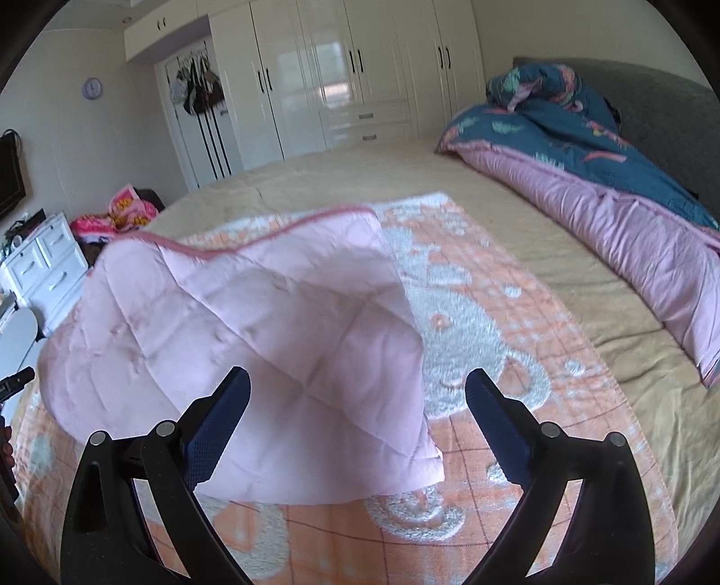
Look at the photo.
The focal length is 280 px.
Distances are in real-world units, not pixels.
Straight-line distance, point column 168, row 222 to point column 409, row 439: 115.0cm.
Straight-line distance, point column 256, row 191 to point column 326, row 121: 158.1cm.
Straight-line distance, point column 576, row 273 to point column 257, row 75: 258.4cm.
Looking through the camera, point column 576, row 273 is about 32.1cm away.
In this photo, of point column 168, row 222 and point column 326, row 121, the one closer to the camera is point column 168, row 222.
